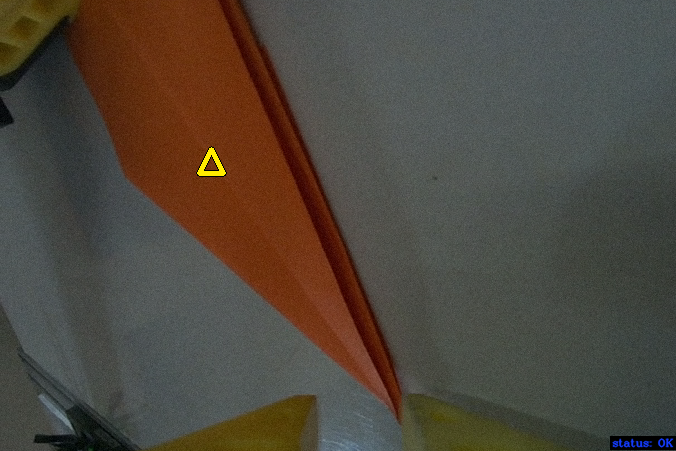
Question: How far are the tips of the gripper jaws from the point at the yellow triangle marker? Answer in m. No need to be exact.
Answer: ~0.08 metres

